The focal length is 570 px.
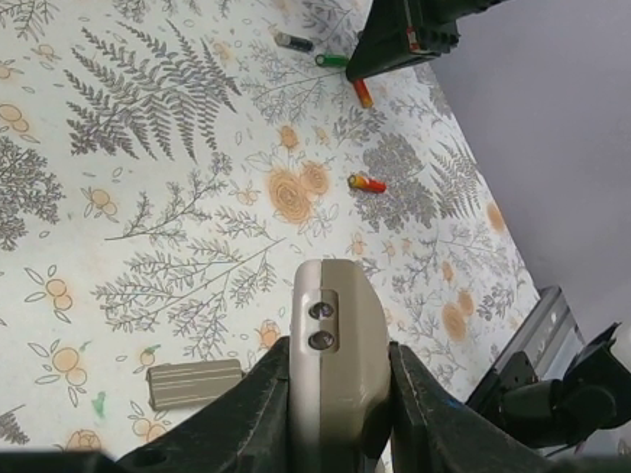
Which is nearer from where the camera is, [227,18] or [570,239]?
[227,18]

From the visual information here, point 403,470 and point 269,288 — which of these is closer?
point 403,470

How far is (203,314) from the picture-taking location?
0.344 meters

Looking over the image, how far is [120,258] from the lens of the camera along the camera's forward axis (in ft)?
1.050

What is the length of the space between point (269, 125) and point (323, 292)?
354 mm

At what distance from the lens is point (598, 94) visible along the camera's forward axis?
67.6cm

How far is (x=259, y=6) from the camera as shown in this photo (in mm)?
508

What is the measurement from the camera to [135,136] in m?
0.360

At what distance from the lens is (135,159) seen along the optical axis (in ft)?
1.159

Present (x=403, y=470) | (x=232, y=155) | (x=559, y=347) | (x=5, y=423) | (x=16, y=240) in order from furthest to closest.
(x=559, y=347)
(x=232, y=155)
(x=16, y=240)
(x=5, y=423)
(x=403, y=470)

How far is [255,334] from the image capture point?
0.366 meters

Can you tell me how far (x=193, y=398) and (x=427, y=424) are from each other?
0.819ft

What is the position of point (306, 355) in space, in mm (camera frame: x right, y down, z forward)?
(-2, 23, 109)

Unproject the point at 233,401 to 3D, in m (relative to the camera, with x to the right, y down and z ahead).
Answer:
(-0.014, 0.029, 0.099)

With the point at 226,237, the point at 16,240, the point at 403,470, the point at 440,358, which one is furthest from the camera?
the point at 440,358

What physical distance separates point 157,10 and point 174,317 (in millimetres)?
223

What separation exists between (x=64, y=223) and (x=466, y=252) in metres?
0.435

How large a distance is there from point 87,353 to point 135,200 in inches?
3.85

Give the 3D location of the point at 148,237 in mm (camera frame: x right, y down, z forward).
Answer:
(-97, 1, 338)

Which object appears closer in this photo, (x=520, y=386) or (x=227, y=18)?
(x=227, y=18)

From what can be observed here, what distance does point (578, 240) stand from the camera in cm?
73.5

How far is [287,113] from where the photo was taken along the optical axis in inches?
18.89

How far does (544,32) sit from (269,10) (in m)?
0.368
